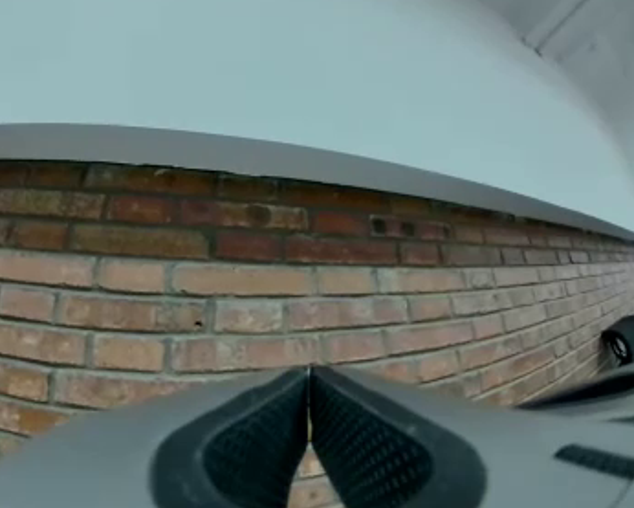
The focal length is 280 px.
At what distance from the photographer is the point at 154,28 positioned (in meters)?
0.343

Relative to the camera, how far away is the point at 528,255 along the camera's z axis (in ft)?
2.357

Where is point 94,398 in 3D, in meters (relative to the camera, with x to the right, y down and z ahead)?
(-0.307, 0.208, 0.300)

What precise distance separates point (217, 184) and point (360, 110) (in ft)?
0.912

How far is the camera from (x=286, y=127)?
36.8 centimetres

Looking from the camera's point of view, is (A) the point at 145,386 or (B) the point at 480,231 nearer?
(A) the point at 145,386

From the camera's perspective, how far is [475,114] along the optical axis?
587mm

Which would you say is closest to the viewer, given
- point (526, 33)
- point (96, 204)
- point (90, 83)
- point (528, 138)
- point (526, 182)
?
point (90, 83)

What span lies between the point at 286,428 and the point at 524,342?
2.522 feet

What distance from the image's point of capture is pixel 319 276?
0.473m

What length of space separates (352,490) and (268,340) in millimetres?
344

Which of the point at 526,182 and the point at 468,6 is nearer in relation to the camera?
the point at 526,182

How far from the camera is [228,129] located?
334 mm

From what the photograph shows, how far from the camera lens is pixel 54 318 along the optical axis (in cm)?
30.7

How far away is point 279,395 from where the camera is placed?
3.61 inches

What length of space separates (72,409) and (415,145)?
682 millimetres

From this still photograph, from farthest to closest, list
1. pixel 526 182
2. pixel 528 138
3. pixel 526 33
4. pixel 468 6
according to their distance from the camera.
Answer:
pixel 526 33, pixel 468 6, pixel 528 138, pixel 526 182

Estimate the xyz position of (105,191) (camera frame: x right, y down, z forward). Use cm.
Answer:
(-35.1, -10.0, 38.2)

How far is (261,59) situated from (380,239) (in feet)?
1.295

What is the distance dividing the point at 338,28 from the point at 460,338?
2.380 feet

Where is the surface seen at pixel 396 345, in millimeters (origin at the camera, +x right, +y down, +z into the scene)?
(144, 167, 483)

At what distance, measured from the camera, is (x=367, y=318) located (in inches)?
18.92
